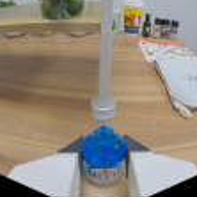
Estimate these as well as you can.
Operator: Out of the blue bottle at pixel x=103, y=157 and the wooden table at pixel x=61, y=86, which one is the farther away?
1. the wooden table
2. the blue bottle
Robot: 1
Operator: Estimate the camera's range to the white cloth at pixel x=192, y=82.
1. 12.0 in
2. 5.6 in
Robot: 1
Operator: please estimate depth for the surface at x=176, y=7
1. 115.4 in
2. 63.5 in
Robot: 2
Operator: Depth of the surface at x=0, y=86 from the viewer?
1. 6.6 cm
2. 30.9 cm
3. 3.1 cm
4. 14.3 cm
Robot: 2
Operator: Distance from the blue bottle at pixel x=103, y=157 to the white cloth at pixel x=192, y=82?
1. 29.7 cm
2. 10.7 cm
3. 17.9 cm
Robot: 1
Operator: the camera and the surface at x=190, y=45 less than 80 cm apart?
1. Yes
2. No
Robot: 2
